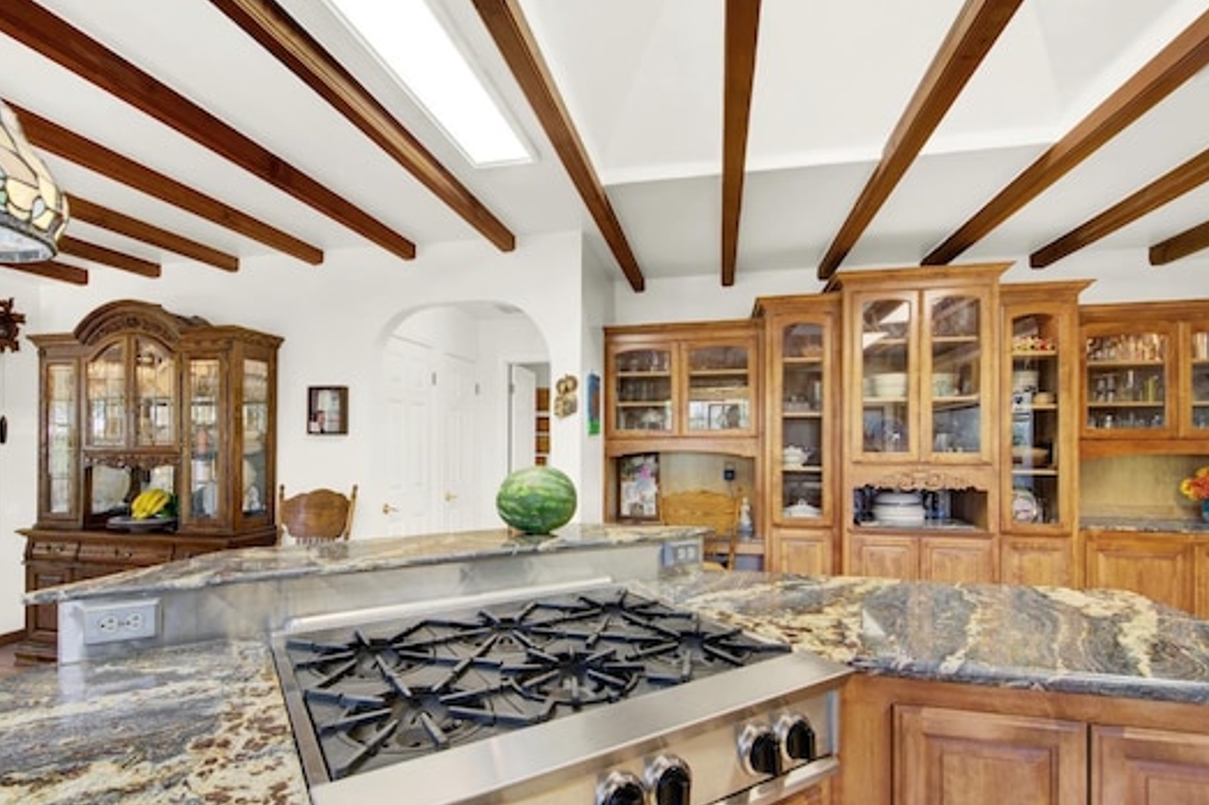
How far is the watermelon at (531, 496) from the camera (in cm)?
191.5
